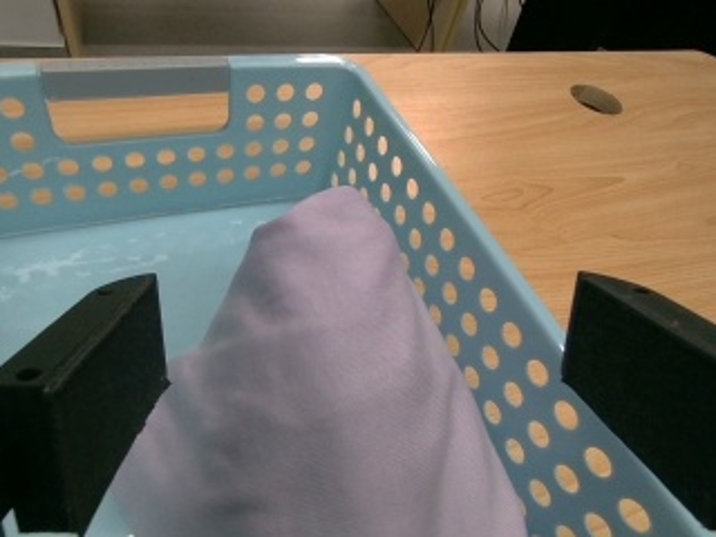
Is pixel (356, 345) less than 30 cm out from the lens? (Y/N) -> Y.
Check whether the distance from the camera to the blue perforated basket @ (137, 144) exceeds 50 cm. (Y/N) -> N.
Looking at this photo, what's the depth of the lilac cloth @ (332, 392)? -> Around 11.6 cm.
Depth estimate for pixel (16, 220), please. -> Around 22.1 cm.
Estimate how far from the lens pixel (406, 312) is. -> Around 13.4 cm.
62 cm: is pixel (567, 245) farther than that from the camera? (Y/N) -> N.
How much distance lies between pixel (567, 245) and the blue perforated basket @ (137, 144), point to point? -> Around 26.1 cm.
